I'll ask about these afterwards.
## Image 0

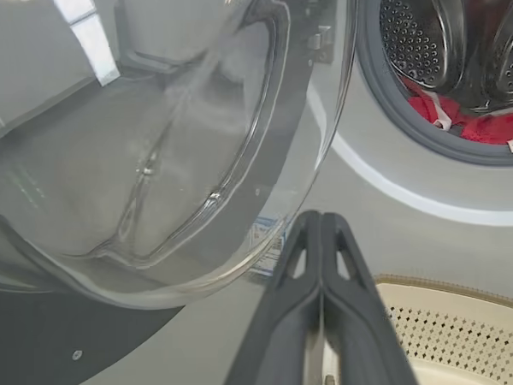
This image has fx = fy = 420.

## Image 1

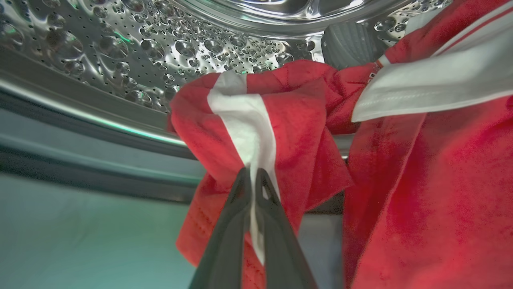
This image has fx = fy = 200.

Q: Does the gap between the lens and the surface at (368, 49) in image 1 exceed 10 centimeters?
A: yes
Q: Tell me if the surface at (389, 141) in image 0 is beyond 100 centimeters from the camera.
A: no
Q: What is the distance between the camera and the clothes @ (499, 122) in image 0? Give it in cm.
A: about 42.1 centimeters
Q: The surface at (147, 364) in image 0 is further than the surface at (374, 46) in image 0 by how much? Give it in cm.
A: about 10.1 centimeters
